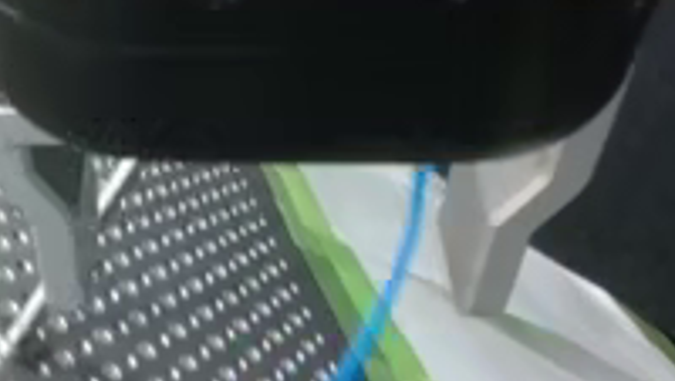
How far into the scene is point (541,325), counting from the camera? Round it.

About 0.72 m.

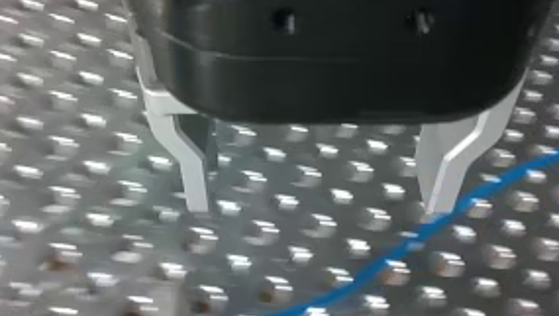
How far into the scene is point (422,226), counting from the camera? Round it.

About 0.20 m.

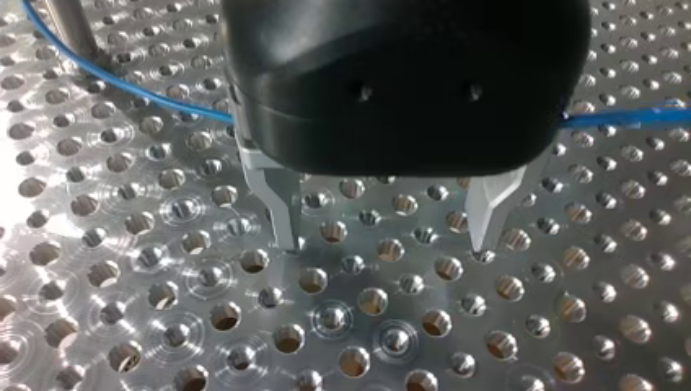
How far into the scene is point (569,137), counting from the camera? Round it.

About 0.20 m.

